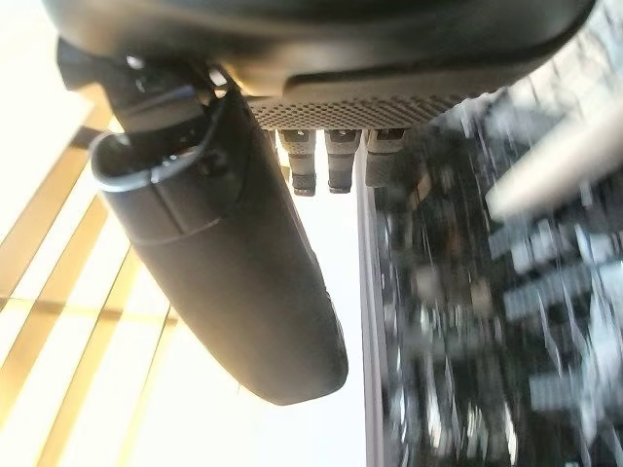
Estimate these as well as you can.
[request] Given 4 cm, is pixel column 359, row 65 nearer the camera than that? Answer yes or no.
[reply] no
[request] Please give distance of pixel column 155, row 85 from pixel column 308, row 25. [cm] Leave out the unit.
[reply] 2.5
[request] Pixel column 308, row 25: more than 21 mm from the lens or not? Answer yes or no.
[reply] yes
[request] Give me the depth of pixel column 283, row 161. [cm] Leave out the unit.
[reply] 13.7
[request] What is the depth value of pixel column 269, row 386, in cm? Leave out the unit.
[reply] 7.9
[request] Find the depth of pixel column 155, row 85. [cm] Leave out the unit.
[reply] 4.5
